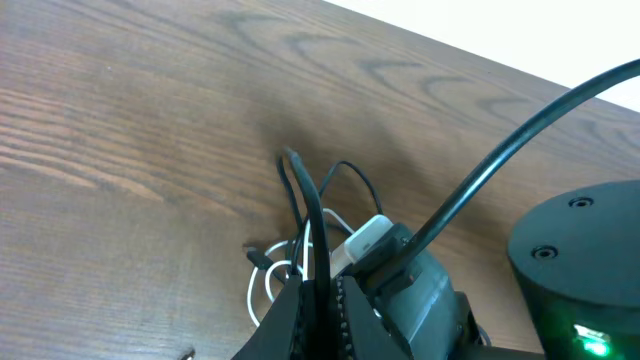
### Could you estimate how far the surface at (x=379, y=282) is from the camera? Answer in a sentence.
The camera is separated from the surface at (x=379, y=282) by 14.4 centimetres.

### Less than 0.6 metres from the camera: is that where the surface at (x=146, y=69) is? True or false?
true

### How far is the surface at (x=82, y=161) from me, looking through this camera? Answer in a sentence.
The surface at (x=82, y=161) lies at roughly 31.1 centimetres from the camera.

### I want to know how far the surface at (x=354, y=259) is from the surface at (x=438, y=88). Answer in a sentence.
A string stretched from the surface at (x=354, y=259) to the surface at (x=438, y=88) would measure 42.1 centimetres.

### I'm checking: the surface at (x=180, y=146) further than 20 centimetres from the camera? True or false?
true

